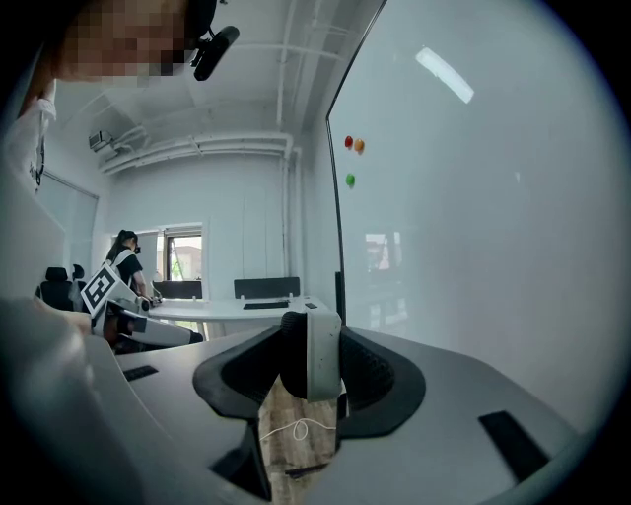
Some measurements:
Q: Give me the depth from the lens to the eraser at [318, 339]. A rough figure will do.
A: I'd say 9 centimeters.
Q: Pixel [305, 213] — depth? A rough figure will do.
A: Close to 204 centimeters.
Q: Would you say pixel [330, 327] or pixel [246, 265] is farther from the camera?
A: Probably pixel [246, 265].
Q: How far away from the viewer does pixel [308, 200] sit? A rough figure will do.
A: I'd estimate 206 centimeters.
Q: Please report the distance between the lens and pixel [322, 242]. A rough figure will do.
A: Somewhere near 180 centimeters.
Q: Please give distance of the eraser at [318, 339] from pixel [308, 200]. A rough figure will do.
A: Approximately 214 centimeters.
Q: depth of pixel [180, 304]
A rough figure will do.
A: The depth is 134 centimeters.
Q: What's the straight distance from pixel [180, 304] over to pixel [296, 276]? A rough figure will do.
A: roughly 148 centimeters
